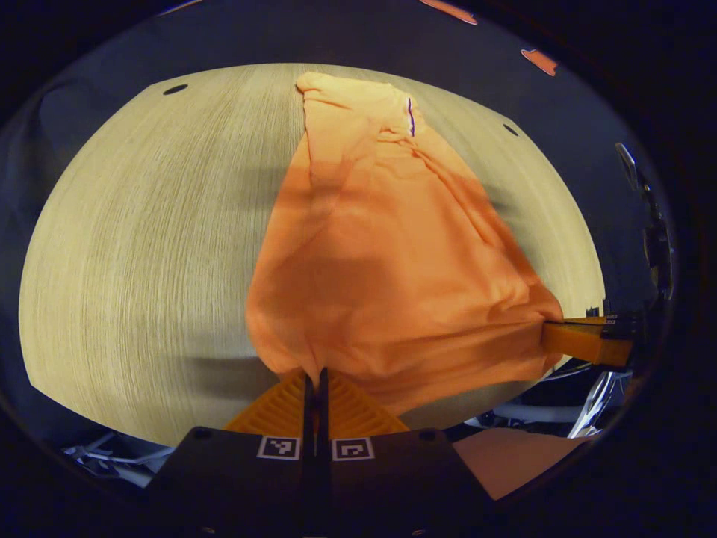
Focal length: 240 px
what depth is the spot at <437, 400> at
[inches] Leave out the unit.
7.2
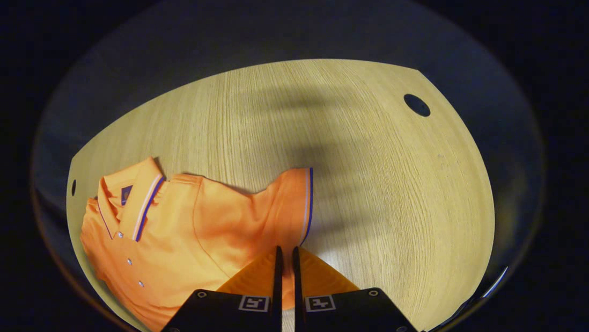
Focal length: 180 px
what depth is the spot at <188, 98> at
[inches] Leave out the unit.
9.0
